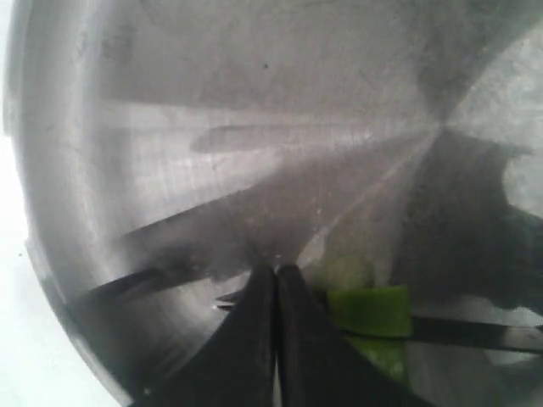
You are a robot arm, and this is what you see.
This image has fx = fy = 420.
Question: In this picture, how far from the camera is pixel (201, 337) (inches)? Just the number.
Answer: 5.2

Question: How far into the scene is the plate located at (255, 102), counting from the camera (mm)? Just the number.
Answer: 137

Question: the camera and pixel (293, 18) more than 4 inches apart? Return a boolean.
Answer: true

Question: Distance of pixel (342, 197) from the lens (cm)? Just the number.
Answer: 14.4

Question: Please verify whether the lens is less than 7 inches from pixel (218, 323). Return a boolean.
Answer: true

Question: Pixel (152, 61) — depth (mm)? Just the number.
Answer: 130

